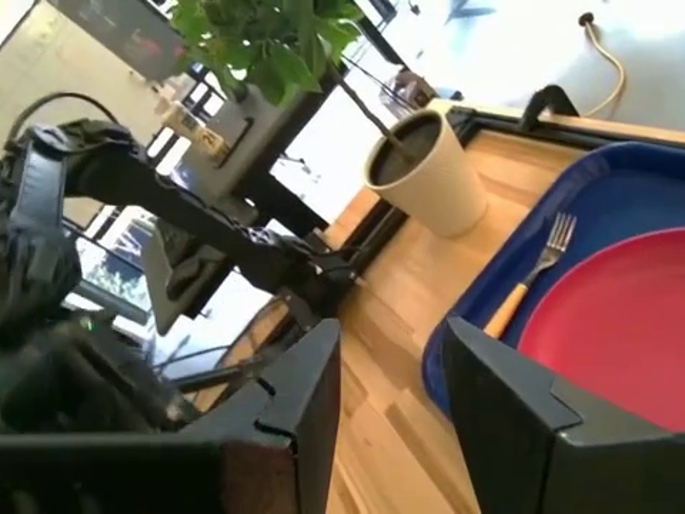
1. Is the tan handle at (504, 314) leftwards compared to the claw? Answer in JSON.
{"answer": false}
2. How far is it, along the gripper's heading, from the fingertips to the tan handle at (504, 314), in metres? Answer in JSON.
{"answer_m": 0.356}
